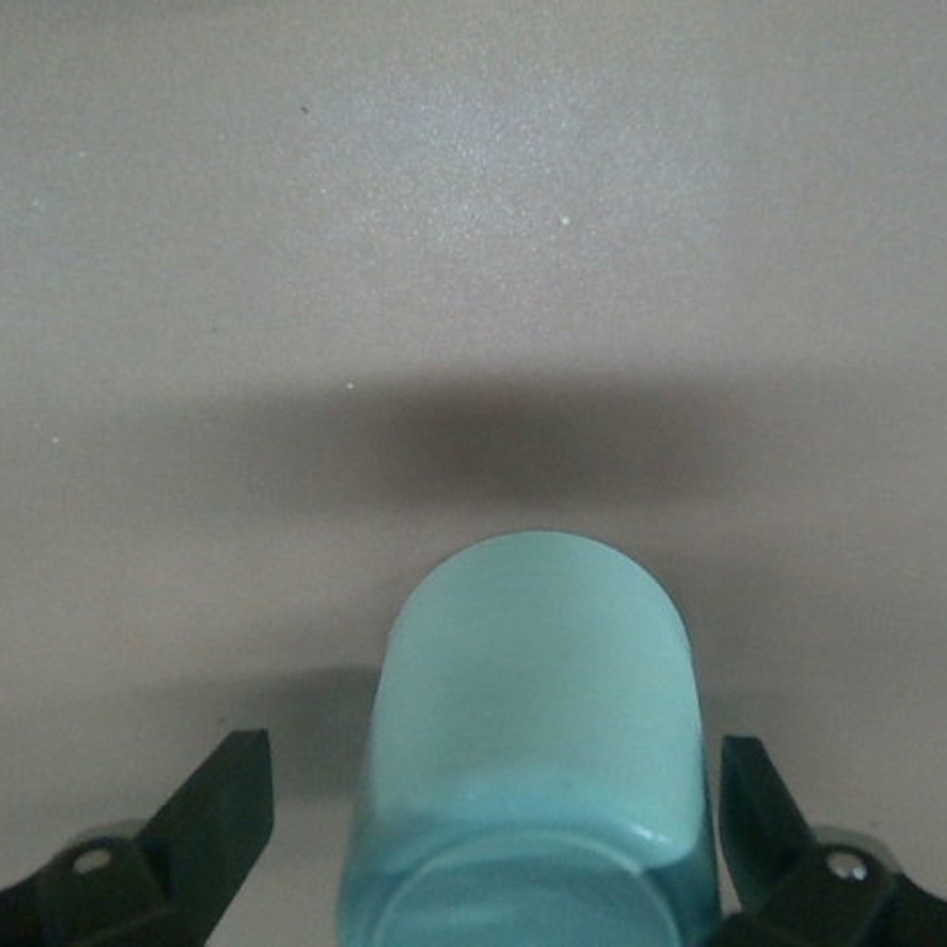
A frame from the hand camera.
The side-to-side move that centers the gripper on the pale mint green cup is 8 mm to the right.
